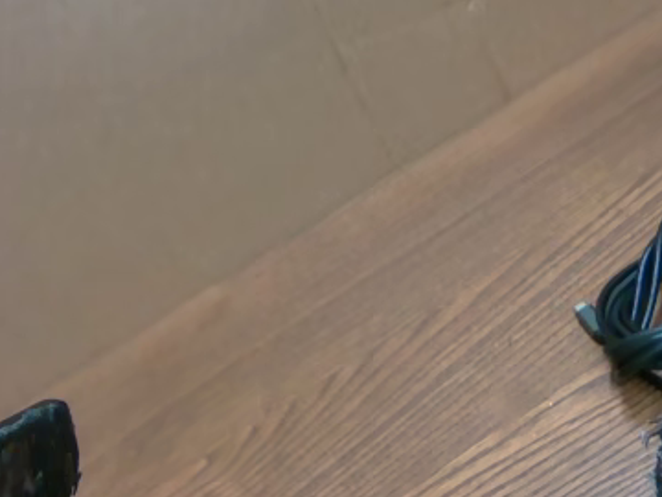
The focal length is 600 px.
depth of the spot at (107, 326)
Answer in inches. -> about 24.6 in
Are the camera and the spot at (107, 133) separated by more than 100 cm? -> nope
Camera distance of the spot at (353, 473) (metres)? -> about 0.334 m
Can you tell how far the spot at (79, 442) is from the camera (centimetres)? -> about 51.8 cm
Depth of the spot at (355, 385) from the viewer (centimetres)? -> about 39.3 cm
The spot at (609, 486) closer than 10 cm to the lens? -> nope
